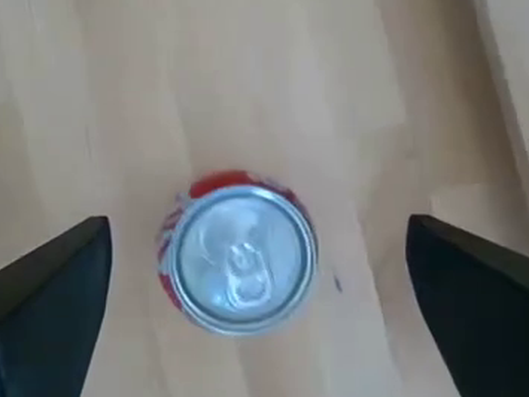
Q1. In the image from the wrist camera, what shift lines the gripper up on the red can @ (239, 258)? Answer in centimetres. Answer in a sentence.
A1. Go 0.2 cm to the left and 4.0 cm down.

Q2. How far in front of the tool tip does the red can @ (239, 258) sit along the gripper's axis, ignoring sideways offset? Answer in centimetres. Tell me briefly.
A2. Around 5.4 cm to go.

